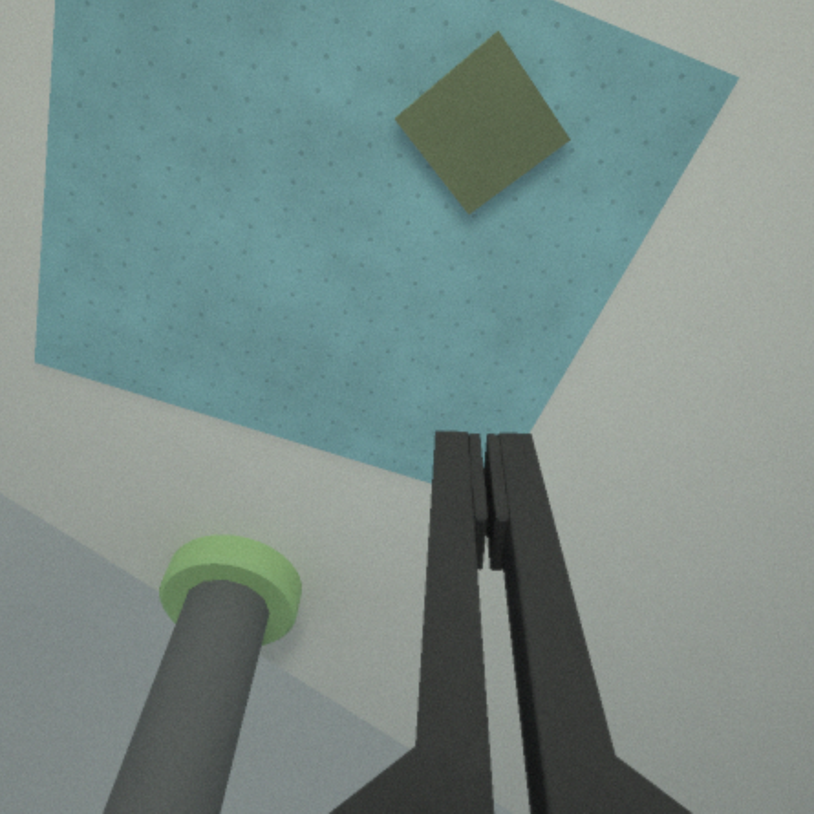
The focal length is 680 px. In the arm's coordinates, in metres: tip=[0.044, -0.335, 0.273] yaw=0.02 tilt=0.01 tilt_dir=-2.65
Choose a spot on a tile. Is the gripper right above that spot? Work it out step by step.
Tile: at (483, 125)
Where the gripper would land: (457, 139)
Error right in the image: about 0.010 m
Error up in the image: about 0.006 m
Image right, in the arm's axes = (cos(yaw), sin(yaw)) = (cos(0.02), sin(0.02)) = (1.000, 0.020)
Image up, in the arm's axes = (-sin(yaw), cos(yaw)) = (-0.020, 1.000)
Move = error right * image right + error up * image up = 0.010 * (1.000, 0.020) + 0.006 * (-0.020, 1.000) = (0.010, 0.006) m
Target = tip + move = (0.044, -0.335) + (0.010, 0.006) = (0.054, -0.329) m
Distance to move = sqrt(0.010^2 + 0.006^2) = 0.012 m
Lined up (within 0.02 m)? 0.012 < 0.02, so yes
